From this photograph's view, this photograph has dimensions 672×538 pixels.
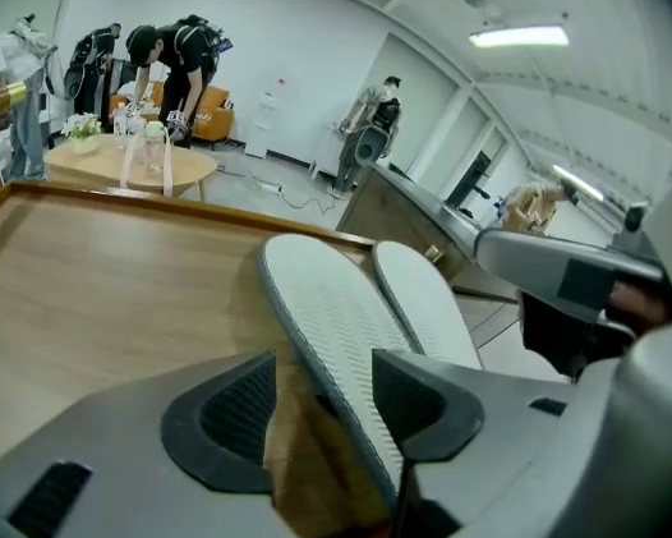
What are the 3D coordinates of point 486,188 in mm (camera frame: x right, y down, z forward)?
(3323, -1716, 3494)

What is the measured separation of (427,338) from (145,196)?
327 millimetres

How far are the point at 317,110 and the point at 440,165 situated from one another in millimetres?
2500

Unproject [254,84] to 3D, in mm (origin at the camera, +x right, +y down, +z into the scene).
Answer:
(-1046, -2466, 1823)

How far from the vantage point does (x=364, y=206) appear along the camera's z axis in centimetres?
56.1

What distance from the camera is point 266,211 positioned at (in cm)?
145.9

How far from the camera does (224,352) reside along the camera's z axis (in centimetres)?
11.9

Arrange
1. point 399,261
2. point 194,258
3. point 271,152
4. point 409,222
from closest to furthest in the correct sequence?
point 194,258
point 399,261
point 409,222
point 271,152

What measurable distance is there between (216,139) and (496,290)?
303.7 cm

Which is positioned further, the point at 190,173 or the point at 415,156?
the point at 415,156

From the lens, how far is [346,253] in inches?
9.90

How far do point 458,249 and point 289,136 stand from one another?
299.7 cm

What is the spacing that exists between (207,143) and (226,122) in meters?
0.41

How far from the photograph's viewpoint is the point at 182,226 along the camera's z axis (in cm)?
16.0

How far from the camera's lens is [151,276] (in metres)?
0.12

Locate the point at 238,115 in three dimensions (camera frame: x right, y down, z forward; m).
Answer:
(-1.344, -2.157, 2.056)

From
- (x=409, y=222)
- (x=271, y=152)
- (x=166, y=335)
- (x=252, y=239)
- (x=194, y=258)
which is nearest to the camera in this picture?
(x=166, y=335)

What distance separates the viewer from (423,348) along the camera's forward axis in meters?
0.17

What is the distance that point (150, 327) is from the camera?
10.1 centimetres

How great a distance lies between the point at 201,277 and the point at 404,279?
8.38 inches

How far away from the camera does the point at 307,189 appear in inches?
84.36

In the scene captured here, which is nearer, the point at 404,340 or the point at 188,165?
the point at 404,340

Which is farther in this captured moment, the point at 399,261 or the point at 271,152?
the point at 271,152
